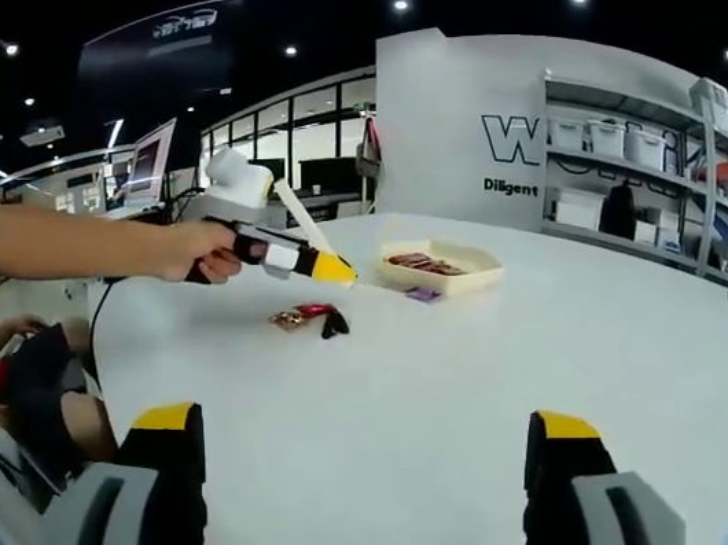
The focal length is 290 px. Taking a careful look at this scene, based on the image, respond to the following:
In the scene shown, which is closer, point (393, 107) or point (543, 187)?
point (543, 187)

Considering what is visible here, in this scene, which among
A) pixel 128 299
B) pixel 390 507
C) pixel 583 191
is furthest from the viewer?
pixel 583 191

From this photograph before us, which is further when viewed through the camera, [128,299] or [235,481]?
[128,299]

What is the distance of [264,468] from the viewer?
0.445 ft

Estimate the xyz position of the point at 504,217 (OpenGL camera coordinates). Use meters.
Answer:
(1.299, 0.514, -2.426)

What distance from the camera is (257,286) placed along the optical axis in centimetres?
42.0

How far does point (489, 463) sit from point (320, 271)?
22.8cm

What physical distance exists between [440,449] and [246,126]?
546.6cm

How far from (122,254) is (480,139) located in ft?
9.059

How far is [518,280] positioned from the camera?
1.465 ft

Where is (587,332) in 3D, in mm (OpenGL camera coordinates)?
(275, -72, -274)

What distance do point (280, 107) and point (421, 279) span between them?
4.672 meters

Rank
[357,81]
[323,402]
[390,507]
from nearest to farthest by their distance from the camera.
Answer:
[390,507]
[323,402]
[357,81]

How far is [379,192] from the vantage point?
2.914 metres

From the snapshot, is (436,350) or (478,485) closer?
(478,485)

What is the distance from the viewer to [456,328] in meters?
0.301

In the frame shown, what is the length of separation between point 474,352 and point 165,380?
0.946 ft

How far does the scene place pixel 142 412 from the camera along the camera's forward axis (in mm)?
157

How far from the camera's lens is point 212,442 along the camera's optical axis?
148 millimetres

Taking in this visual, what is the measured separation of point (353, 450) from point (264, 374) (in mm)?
108

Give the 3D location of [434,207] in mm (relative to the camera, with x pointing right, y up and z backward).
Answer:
(687, 629, -2716)

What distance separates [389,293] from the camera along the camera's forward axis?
1.300ft

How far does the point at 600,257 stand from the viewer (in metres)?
0.647
